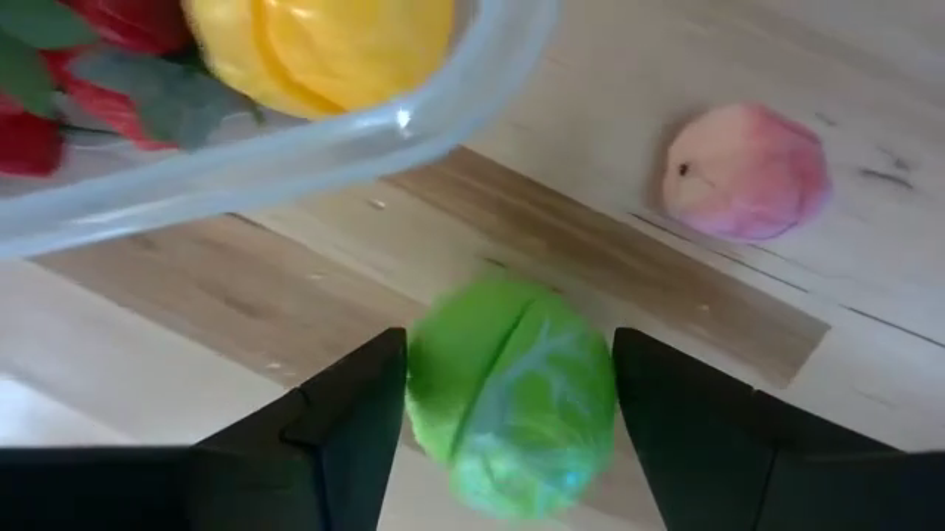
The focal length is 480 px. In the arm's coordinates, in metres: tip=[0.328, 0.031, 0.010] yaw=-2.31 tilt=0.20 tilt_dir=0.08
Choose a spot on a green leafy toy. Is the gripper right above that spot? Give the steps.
Green leafy toy: pixel (508, 398)
Where the gripper would land: (520, 353)
Gap right in the picture ≈ -0.001 m
Gap up in the picture ≈ 0.001 m
Picture right, in the arm's axes = (cos(yaw), sin(yaw)) = (cos(-2.31), sin(-2.31)) = (-0.674, -0.739)
Picture up, in the arm's axes = (-sin(yaw), cos(yaw)) = (0.739, -0.674)
Move = gap right × picture right + gap up × picture up = -0.001 × (-0.674, -0.739) + 0.001 × (0.739, -0.674) = (0.001, 0.000) m
Target = tip + move = (0.328, 0.031) + (0.001, 0.000) = (0.329, 0.031) m
Length of the move = √(0.001² + 0.000²) = 0.001 m
Lined up (within 0.02 m)? 0.001 < 0.02, so yes
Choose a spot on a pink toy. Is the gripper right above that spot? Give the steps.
Pink toy: pixel (744, 168)
Where the gripper would land: (520, 353)
Gap right in the picture ≈ 0.044 m
Gap up in the picture ≈ 0.041 m
Picture right, in the arm's axes = (cos(yaw), sin(yaw)) = (cos(-2.31), sin(-2.31)) = (-0.674, -0.739)
Picture up, in the arm's axes = (-sin(yaw), cos(yaw)) = (0.739, -0.674)
Move = gap right × picture right + gap up × picture up = 0.044 × (-0.674, -0.739) + 0.041 × (0.739, -0.674) = (0.001, -0.060) m
Target = tip + move = (0.328, 0.031) + (0.001, -0.060) = (0.329, -0.029) m
Length of the move = √(0.001² + (-0.060)²) = 0.060 m
Lined up (within 0.02 m)? 0.060 ≥ 0.02, so no
